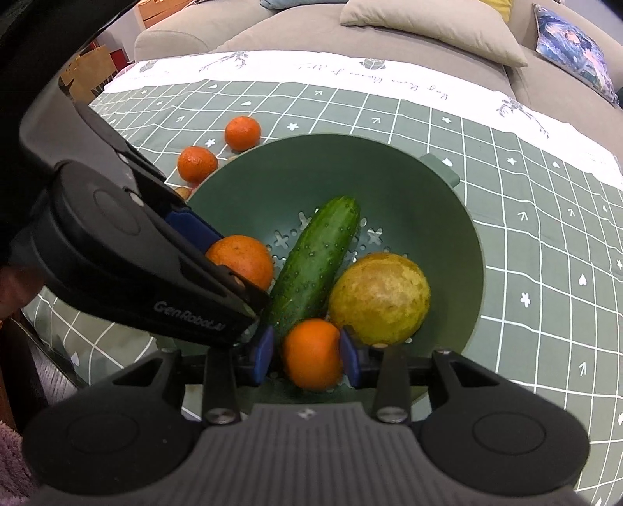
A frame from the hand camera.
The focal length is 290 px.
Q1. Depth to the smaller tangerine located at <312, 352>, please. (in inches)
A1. around 5.5 in

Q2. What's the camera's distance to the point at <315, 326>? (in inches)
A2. around 5.8 in

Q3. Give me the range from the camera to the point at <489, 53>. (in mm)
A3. around 411 mm

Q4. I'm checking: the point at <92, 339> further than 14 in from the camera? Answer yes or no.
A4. no

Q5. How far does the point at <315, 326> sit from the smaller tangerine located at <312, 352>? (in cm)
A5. around 1.4 cm

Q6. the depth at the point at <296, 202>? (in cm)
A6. around 24.5 cm

